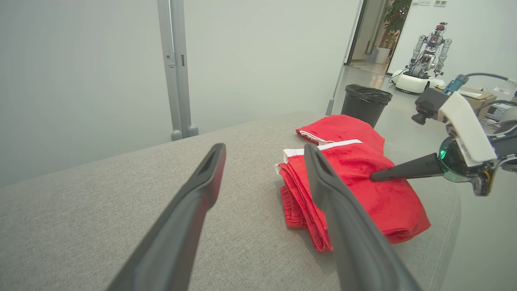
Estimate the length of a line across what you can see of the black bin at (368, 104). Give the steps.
Real span ≈ 24.7 cm
Edges: (345, 94), (382, 110)
Span in the image = √((382 - 345)² + (110 - 94)²) = 40 px
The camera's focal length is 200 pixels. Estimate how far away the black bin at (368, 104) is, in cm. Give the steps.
Distance from the camera = focal length · real span / span in the image = 200 · 24.7 / 40 = 123.5 cm
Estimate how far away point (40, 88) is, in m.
0.459
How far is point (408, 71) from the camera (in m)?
2.606
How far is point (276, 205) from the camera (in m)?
0.300
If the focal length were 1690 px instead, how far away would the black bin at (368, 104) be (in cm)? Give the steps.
Distance from the camera = focal length · real span / span in the image = 1690 · 24.7 / 40 = 1043.6 cm
